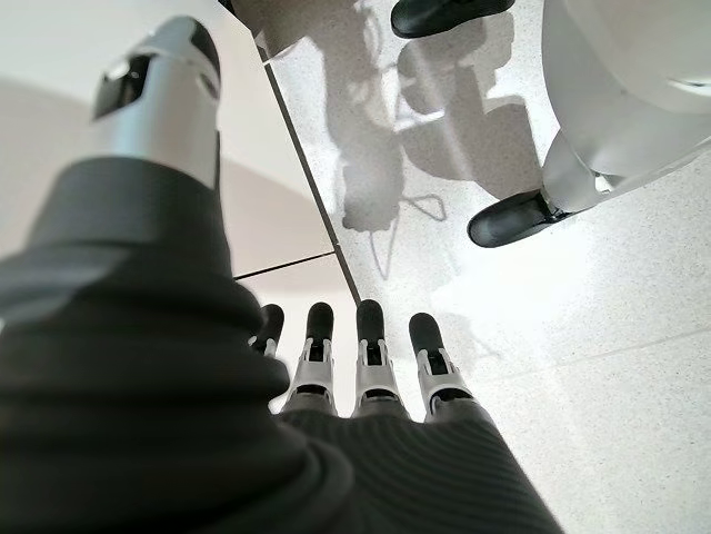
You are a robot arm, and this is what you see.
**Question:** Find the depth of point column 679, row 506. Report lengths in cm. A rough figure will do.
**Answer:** 55

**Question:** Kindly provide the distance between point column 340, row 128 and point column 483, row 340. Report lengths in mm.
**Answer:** 452

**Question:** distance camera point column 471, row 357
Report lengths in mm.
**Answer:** 609

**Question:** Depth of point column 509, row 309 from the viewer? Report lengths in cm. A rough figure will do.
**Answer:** 59

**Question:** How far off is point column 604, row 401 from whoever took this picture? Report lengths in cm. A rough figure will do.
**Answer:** 56

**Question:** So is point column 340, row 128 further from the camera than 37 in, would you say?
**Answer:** no

